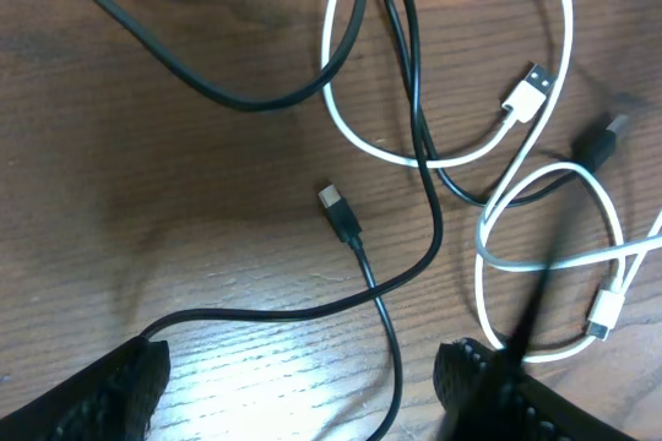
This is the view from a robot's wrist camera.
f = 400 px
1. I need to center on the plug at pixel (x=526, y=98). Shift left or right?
Right!
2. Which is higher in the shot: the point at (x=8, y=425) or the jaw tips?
In the shot, the jaw tips appear higher than the point at (x=8, y=425).
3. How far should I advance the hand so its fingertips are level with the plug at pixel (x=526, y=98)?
About 11.5 cm along the axis.
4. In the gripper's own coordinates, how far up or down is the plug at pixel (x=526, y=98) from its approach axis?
Go 4.3 cm up.
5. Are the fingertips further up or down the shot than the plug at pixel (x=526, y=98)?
In the shot, the fingertips appear further down.
